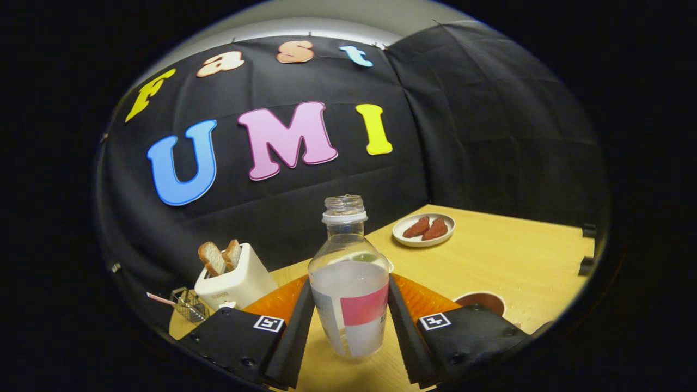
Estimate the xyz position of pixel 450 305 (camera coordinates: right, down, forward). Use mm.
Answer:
(58, 70, 78)

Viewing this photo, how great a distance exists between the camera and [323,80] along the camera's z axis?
0.658 m

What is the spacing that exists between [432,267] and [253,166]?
0.645 metres

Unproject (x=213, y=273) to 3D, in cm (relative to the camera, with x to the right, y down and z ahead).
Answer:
(-27.4, 15.8, 24.2)

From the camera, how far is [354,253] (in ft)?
0.364

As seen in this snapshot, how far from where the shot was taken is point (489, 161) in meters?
0.771

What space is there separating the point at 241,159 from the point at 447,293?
0.722 meters

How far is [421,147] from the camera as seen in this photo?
3.418 feet

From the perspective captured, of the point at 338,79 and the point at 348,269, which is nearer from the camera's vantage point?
the point at 348,269

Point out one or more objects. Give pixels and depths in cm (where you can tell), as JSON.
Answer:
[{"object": "white plate", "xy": [423, 230], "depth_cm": 53.5}, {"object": "table", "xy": [506, 261]}, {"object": "small wire basket", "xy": [188, 305]}, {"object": "cup", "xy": [480, 300]}, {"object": "bottle", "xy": [348, 272], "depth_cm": 10.4}, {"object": "white toaster", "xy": [237, 280], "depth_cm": 20.8}]

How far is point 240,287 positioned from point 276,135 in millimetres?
578

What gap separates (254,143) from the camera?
0.529 metres

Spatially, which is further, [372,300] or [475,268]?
[475,268]

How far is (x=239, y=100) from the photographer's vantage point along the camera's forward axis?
474 millimetres

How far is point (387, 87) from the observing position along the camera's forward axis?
0.886 m

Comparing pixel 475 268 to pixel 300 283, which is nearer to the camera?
pixel 300 283

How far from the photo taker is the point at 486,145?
0.753 m

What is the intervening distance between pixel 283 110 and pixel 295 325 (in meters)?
0.750
